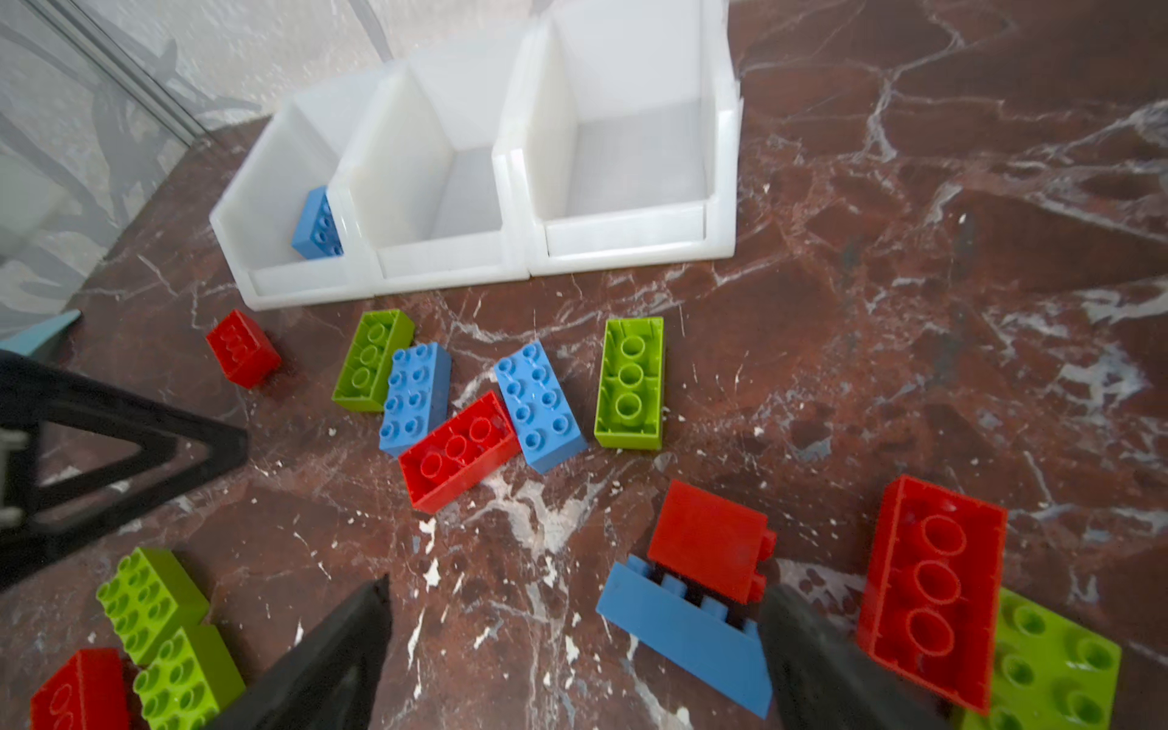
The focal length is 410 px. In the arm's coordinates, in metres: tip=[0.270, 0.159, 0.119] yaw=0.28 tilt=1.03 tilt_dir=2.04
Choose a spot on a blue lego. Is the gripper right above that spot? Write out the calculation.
Blue lego: at (687, 632)
Going straight down, the gripper lands at: (626, 613)
Offset right in the picture ≈ 0.023 m
Offset up in the picture ≈ -0.007 m
Picture right, in the arm's axes = (cos(yaw), sin(yaw)) = (cos(0.28), sin(0.28)) = (0.961, 0.276)
Picture up, in the arm's axes = (-sin(yaw), cos(yaw)) = (-0.276, 0.961)
Move = offset right × picture right + offset up × picture up = 0.023 × (0.961, 0.276) + (-0.007) × (-0.276, 0.961) = (0.024, 0.000) m
Goal = tip + move = (0.270, 0.159) + (0.024, 0.000) = (0.294, 0.159) m
Distance to move = √(0.024² + 0.000²) = 0.024 m
Lined up (within 0.02 m)? 0.024 ≥ 0.02, so no
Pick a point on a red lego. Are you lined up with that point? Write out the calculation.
Red lego: at (712, 536)
Going straight down, the gripper lands at: (626, 613)
Offset right in the picture ≈ 0.037 m
Offset up in the picture ≈ 0.024 m
Picture right, in the arm's axes = (cos(yaw), sin(yaw)) = (cos(0.28), sin(0.28)) = (0.961, 0.276)
Picture up, in the arm's axes = (-sin(yaw), cos(yaw)) = (-0.276, 0.961)
Move = offset right × picture right + offset up × picture up = 0.037 × (0.961, 0.276) + 0.024 × (-0.276, 0.961) = (0.029, 0.033) m
Goal = tip + move = (0.270, 0.159) + (0.029, 0.033) = (0.299, 0.192) m
Distance to move = √(0.029² + 0.033²) = 0.044 m
Lined up (within 0.02 m)? 0.044 ≥ 0.02, so no
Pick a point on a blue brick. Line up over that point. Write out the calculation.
Blue brick: at (553, 442)
Going straight down, the gripper lands at: (626, 613)
Offset right in the picture ≈ -0.033 m
Offset up in the picture ≈ 0.073 m
Picture right, in the arm's axes = (cos(yaw), sin(yaw)) = (cos(0.28), sin(0.28)) = (0.961, 0.276)
Picture up, in the arm's axes = (-sin(yaw), cos(yaw)) = (-0.276, 0.961)
Move = offset right × picture right + offset up × picture up = -0.033 × (0.961, 0.276) + 0.073 × (-0.276, 0.961) = (-0.052, 0.061) m
Goal = tip + move = (0.270, 0.159) + (-0.052, 0.061) = (0.218, 0.220) m
Distance to move = √((-0.052)² + 0.061²) = 0.080 m
Lined up before the move (within 0.02 m)? 0.080 ≥ 0.02, so no
